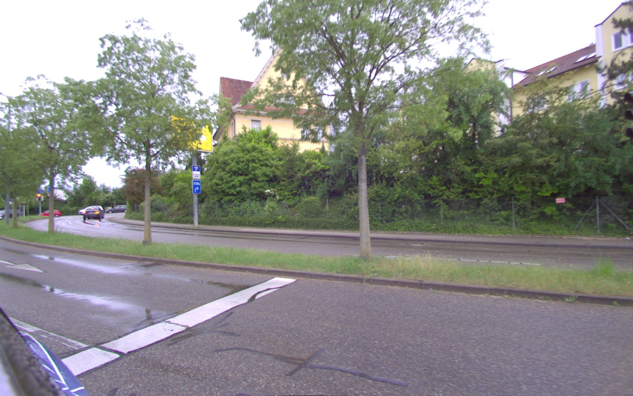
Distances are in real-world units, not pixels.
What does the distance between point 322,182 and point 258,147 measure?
7765mm

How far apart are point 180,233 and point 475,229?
18.1m

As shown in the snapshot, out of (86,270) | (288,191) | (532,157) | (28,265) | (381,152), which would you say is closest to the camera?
(86,270)

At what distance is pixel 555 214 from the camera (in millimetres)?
14057

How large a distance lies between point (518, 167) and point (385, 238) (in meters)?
6.44

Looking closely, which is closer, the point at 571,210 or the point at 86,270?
the point at 86,270

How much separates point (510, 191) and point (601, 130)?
389 centimetres

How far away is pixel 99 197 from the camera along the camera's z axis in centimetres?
6974

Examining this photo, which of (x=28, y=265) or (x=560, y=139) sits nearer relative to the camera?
(x=28, y=265)

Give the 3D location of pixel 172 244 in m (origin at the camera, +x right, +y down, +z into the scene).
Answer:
(-6.28, 2.09, 14.91)

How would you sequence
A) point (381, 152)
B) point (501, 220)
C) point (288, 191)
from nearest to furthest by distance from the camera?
point (501, 220) → point (381, 152) → point (288, 191)

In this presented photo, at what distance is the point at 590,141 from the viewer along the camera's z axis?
12.9m

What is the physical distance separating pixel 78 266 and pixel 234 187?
13.9 meters

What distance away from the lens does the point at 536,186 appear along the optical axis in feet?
47.8

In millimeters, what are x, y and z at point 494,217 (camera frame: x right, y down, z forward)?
(8462, 951, 15257)

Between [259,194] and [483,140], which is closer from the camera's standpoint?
[483,140]

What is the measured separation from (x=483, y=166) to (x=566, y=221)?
4.17 meters

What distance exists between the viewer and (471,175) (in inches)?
589

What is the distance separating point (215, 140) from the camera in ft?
35.3

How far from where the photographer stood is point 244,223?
21.8m

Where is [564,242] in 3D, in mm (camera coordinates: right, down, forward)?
(10440, 1815, 13578)

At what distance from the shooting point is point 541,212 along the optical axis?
49.5ft

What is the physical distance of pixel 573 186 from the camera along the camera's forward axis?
44.1 feet
